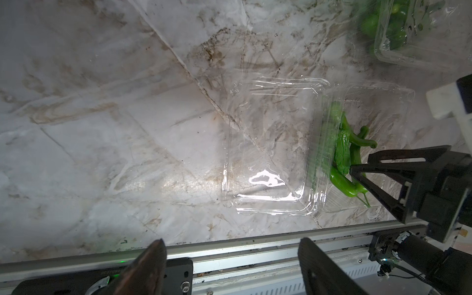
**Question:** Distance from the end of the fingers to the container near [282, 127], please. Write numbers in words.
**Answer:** nineteen centimetres

